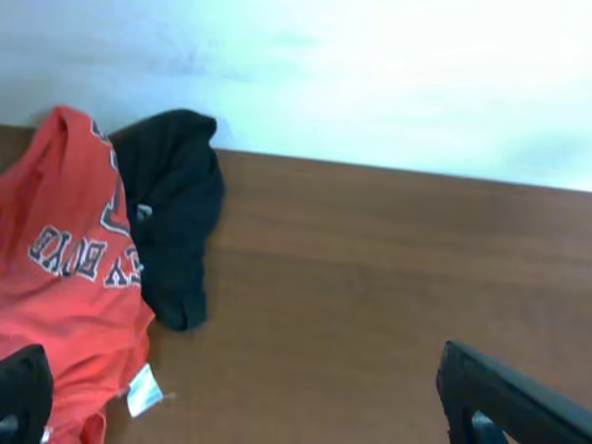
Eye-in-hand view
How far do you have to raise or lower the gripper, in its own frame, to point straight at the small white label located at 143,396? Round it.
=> down: 24 centimeters
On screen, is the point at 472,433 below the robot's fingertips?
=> yes
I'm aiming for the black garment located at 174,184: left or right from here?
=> left
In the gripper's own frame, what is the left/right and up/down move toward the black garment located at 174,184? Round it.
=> left: 8 centimeters, down: 9 centimeters
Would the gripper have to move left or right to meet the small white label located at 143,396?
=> left
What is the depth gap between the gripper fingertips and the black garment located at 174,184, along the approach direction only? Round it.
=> approx. 36 centimeters
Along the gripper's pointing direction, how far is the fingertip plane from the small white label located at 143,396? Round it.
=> approx. 19 centimeters
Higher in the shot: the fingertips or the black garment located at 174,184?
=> the black garment located at 174,184
